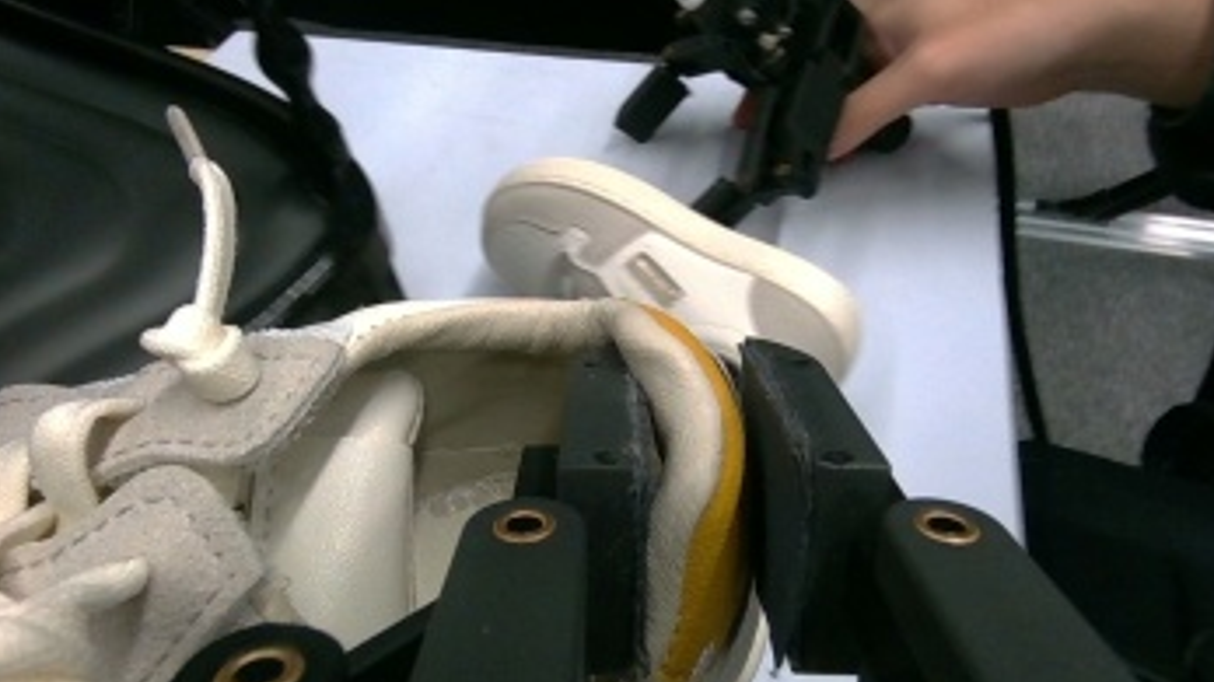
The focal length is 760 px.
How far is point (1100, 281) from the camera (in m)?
1.20
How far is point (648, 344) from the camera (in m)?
0.10
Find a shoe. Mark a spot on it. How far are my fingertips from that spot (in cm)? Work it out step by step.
Where the fingertips would meet: at (687, 404), depth ≈ 11.4 cm
Shoe: at (589, 232), depth ≈ 28.6 cm
Ahead = object depth − fingertip depth = 28.6 − 11.4 = 17.2 cm
Right of the fingertips ≈ -2.2 cm
Down from the fingertips ≈ -5.3 cm
Distance = √(ahead² + right² + down²) = √(17.2² + (-2.2)² + (-5.3)²) = 18.1 cm
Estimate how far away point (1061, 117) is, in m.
1.47
